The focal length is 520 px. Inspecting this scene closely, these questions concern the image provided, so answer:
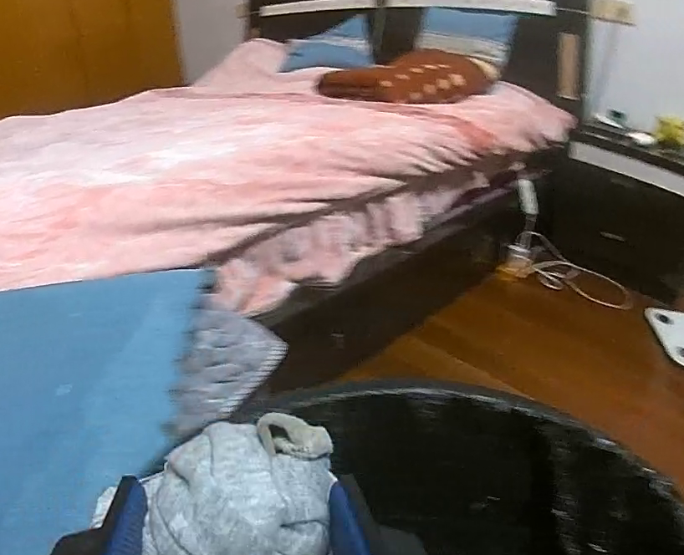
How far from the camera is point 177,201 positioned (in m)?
0.783

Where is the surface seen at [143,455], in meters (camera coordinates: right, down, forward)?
(-0.126, 0.113, 0.296)

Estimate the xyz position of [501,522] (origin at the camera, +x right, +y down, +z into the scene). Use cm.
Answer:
(12.0, 16.4, 32.0)

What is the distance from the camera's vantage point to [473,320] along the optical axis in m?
1.363

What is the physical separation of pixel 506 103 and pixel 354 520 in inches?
68.54

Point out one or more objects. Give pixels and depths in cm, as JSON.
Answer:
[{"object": "black-lined bin", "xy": [613, 529], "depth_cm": 26.8}]

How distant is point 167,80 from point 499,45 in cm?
249.2

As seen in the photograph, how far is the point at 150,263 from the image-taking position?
71.5 cm

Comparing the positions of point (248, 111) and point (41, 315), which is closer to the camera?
point (41, 315)

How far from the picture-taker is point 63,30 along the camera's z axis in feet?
8.766

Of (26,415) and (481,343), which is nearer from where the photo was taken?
(26,415)

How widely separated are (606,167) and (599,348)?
24.11 inches

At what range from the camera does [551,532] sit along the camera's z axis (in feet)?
0.977

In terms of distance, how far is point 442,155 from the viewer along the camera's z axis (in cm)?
119.4

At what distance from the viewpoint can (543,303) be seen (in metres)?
1.450

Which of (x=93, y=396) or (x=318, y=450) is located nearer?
(x=318, y=450)

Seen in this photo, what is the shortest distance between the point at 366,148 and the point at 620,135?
1054 millimetres

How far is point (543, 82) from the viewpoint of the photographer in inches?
70.02
